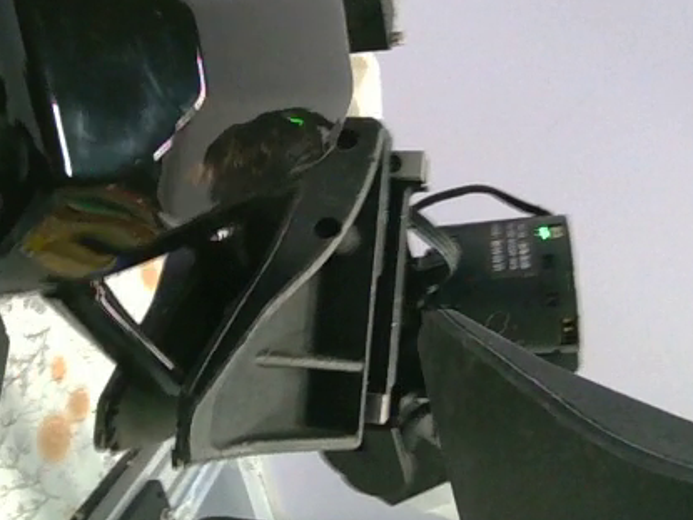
The camera depth at the spot at <206, 311> is 19.5 cm.
distance from the spot at <259, 154> to the spot at <526, 310> is roughly 17.4 cm
The distance from the spot at <493, 350> to the spot at <154, 241> is 5.8 cm.
From the viewpoint of this photo, the spot at <259, 154> is 13.9 cm away.
With the spot at <493, 350> set to zero depth, the spot at <526, 310> sits at 16.4 cm.
